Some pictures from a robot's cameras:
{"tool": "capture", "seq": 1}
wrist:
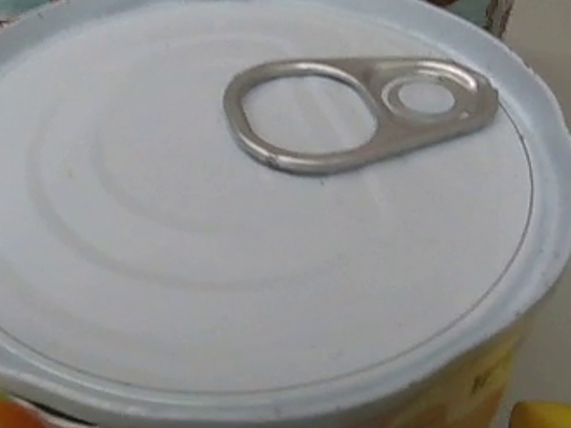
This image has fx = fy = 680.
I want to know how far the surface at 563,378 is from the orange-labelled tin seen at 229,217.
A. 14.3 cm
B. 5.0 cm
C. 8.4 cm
C.
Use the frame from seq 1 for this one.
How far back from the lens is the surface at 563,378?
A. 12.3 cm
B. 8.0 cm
A.
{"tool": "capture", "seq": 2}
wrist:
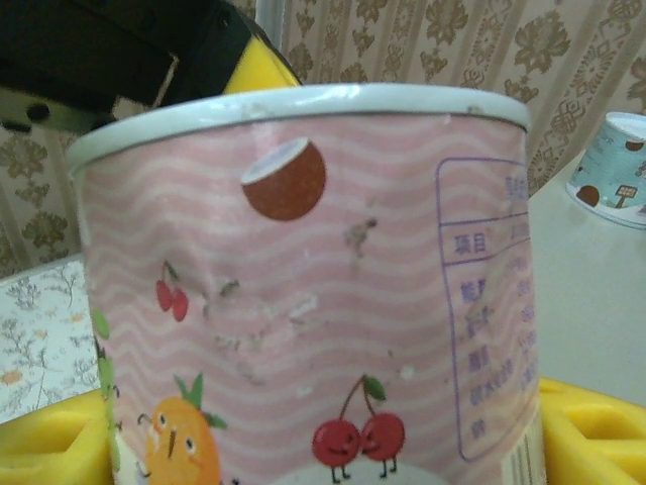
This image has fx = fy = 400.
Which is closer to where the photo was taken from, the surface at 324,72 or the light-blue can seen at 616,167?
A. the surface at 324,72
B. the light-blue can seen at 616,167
B.
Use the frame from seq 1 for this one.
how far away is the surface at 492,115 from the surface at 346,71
1.8 cm
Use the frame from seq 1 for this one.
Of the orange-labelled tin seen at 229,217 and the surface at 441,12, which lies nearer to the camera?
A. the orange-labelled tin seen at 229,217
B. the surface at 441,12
A.
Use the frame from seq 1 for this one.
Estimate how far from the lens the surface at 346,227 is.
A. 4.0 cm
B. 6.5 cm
B.
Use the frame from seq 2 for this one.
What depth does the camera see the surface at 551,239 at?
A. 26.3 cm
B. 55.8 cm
A.
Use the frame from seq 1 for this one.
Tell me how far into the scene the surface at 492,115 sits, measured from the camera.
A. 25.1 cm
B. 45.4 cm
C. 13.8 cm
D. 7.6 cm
D.
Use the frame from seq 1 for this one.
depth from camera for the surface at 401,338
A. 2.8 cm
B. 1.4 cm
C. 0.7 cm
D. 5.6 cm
D.
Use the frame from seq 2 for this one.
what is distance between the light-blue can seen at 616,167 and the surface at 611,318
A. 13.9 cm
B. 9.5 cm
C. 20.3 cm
A.
